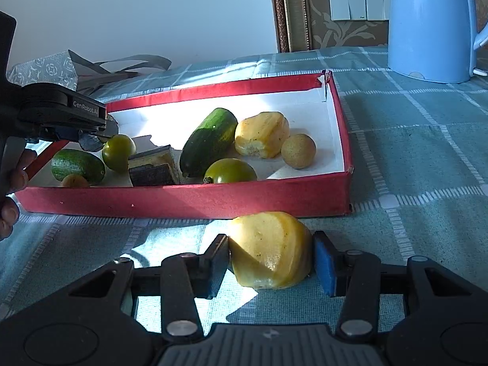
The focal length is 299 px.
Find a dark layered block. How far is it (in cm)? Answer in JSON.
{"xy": [152, 166], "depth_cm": 21.1}
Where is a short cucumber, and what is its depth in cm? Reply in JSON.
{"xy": [77, 166], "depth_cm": 23.0}
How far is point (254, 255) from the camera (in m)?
0.127
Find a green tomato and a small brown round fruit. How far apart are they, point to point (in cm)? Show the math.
Green tomato: pixel (119, 152), depth: about 24.8 cm
Small brown round fruit: pixel (298, 150), depth: about 22.3 cm
Difference in the image plane: about 16.0 cm
Depth difference = 24.8 - 22.3 = 2.5 cm
Total distance = sqrt(difference in the image plane^2 + depth difference^2) = sqrt(16.0^2 + 2.5^2) = 16.2 cm
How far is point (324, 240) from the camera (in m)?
0.120
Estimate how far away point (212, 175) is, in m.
0.193
